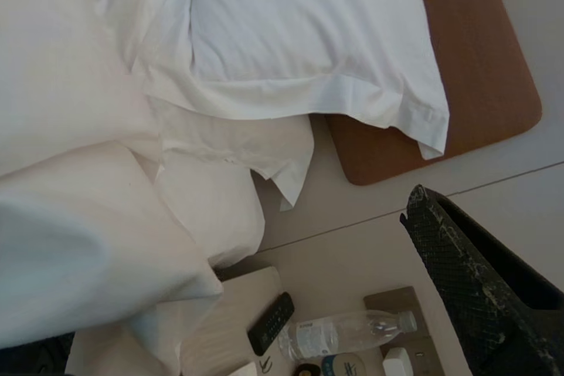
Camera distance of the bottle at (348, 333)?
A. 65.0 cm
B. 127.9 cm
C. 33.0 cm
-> A
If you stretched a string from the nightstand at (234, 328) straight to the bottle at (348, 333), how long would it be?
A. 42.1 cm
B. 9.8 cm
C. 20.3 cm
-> C
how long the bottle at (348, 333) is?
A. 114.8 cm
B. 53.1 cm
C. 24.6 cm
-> C
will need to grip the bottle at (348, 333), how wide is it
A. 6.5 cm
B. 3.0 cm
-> A
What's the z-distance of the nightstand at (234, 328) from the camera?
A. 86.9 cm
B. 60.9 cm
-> B
